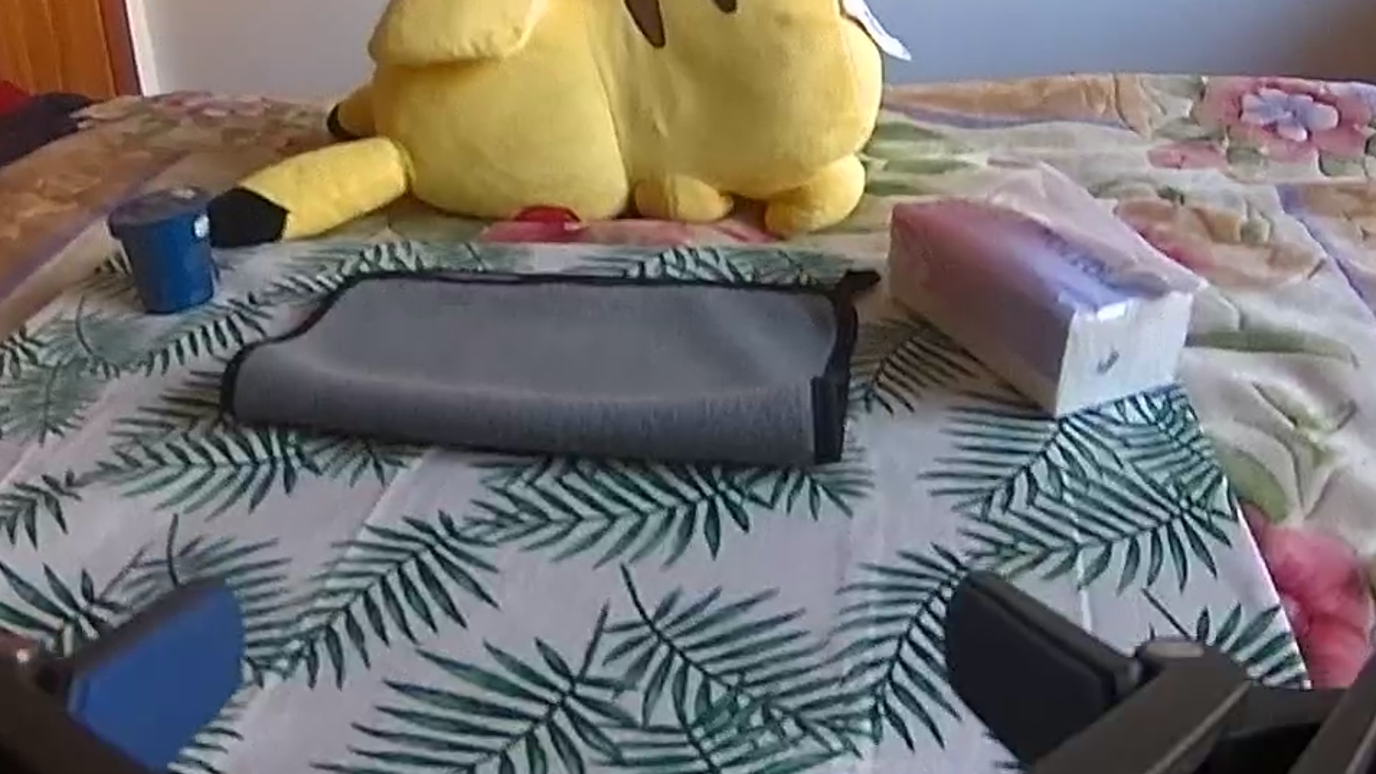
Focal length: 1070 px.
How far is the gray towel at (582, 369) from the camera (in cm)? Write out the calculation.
Physical span ~ 29.9 cm
Edges: (228, 367), (847, 372)
Span in pixels = sqrt((847 - 228)**2 + (372 - 367)**2) = 619 px
Depth = focal length * physical span / span in pixels = 1070 * 29.9 / 619 = 51.7 cm
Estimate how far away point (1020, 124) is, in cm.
89.5
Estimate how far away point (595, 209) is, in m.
0.769
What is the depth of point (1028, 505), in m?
0.410
